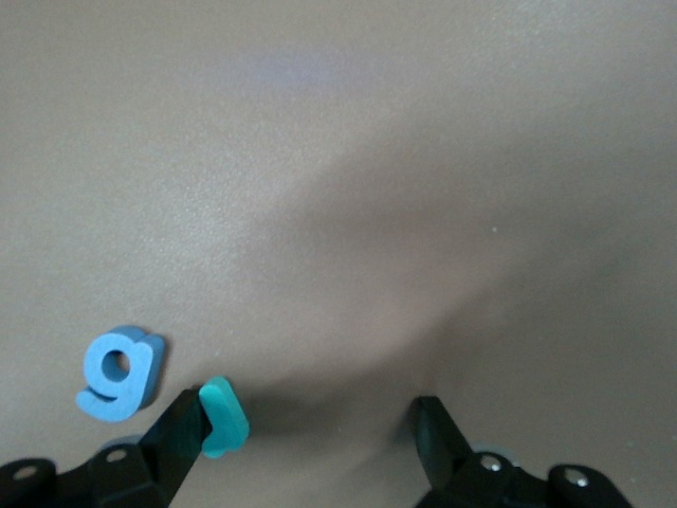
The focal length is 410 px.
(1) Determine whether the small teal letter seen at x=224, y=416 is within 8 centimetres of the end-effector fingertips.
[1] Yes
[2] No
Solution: [1]
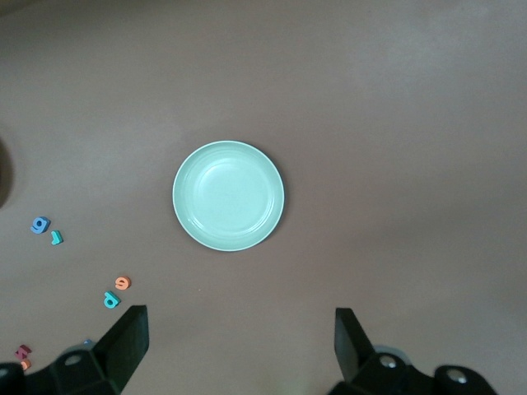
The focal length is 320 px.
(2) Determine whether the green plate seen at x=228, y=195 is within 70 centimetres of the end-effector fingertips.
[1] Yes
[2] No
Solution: [1]
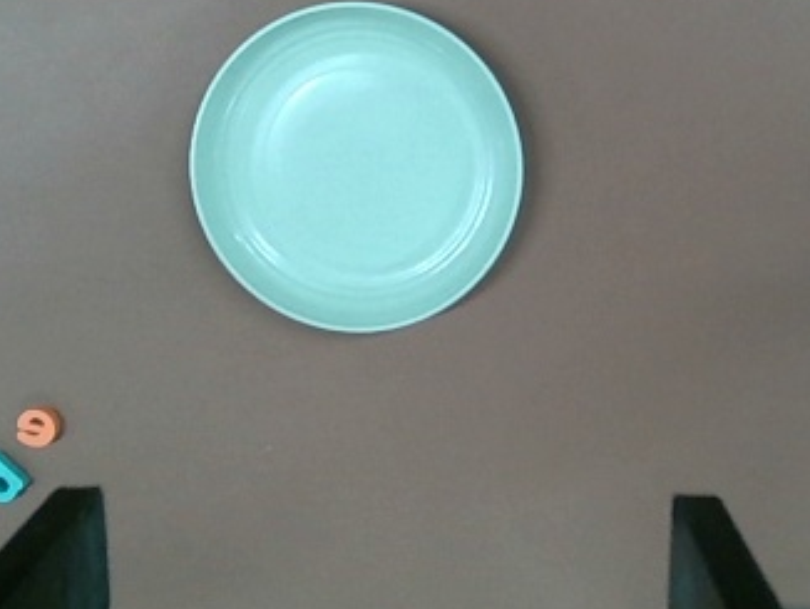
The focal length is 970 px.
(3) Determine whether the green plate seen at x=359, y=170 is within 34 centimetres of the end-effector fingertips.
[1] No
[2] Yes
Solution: [1]
